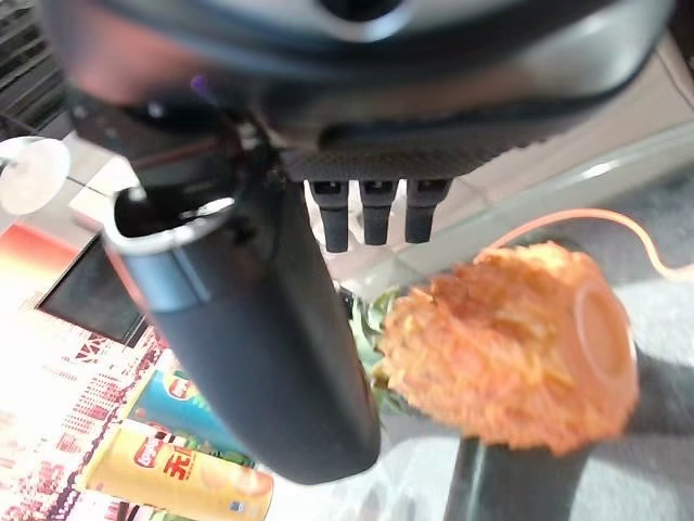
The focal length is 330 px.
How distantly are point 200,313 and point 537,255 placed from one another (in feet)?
0.482

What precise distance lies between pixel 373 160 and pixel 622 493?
0.208m

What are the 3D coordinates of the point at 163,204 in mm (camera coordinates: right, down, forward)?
(-32, -12, 58)

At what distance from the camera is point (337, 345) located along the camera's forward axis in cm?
7.7

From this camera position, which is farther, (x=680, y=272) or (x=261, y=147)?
(x=680, y=272)

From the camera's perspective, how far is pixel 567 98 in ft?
0.153

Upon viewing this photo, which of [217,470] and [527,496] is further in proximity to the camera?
[217,470]

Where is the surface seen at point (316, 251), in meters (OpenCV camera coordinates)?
(-0.006, -0.004, 0.071)

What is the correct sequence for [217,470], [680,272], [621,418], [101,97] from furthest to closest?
[217,470] → [680,272] → [621,418] → [101,97]

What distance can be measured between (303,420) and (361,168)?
5.9 cm

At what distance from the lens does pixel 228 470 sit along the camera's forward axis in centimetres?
35.6

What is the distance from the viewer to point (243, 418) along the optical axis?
7.2 centimetres

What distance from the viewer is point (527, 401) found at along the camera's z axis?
0.131 meters

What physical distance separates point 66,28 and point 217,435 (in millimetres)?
422

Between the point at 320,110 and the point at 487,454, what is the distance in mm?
235

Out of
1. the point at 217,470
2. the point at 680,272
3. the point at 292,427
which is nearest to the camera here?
the point at 292,427

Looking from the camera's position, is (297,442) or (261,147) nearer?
(261,147)

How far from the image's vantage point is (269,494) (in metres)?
0.377

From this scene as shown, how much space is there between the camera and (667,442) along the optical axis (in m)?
0.153

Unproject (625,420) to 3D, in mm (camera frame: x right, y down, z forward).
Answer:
(113, 60, 131)

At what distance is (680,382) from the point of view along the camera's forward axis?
0.522 ft

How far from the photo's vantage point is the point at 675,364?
165mm
